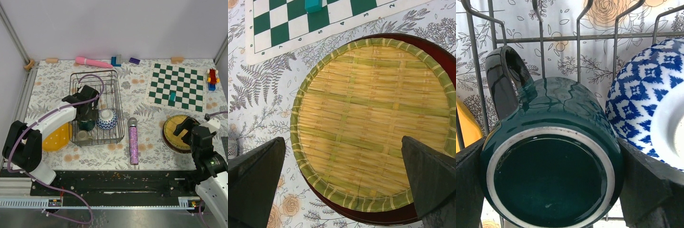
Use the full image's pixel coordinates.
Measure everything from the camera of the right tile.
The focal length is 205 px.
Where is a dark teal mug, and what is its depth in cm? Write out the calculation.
Pixel: (553, 142)
Edge pixels: (489, 135), (617, 142)
Apparent size = sqrt((617 - 489)^2 + (142 - 135)^2) = 128 px
Physical size: about 6.5 cm
Depth = focal length * physical size / apparent size = 205 * 6.5 / 128 = 10.4 cm
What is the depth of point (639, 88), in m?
0.144
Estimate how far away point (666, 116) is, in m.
0.133
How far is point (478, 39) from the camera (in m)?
0.194
